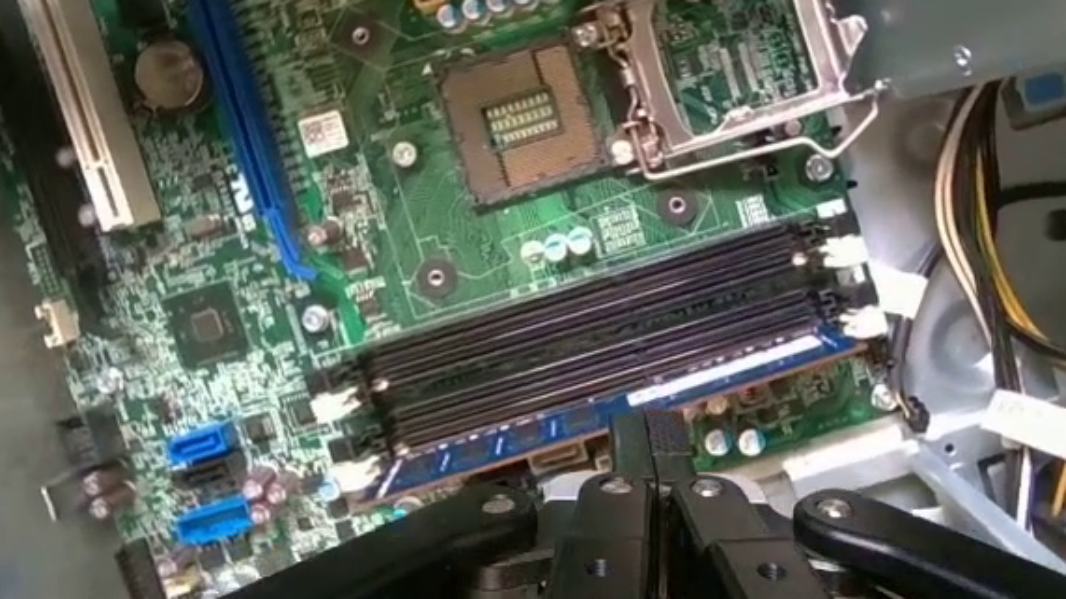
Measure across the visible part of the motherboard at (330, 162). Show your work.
Physical size: about 24.6 cm
Opposite edges: (11, 215), (842, 78)
Size in pixels = sqrt((842 - 11)^2 + (215 - 78)^2) = 842 px
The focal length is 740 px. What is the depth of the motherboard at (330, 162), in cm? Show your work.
Depth = focal length * physical size / size in pixels = 740 * 24.6 / 842 = 21.6 cm
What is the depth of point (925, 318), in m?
0.23
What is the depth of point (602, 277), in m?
0.22
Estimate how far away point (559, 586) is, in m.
0.09
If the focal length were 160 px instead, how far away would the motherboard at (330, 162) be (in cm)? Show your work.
Depth = focal length * physical size / size in pixels = 160 * 24.6 / 842 = 4.7 cm
